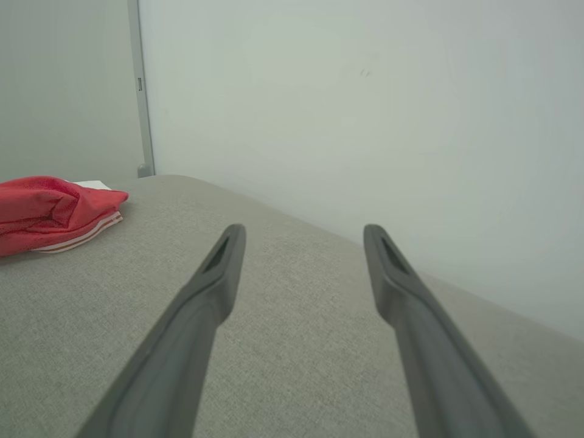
distance from camera to point (150, 241) (cm) ... 40
distance from camera to point (212, 131) (cm) ... 82
distance from camera to point (232, 252) (cm) ... 9
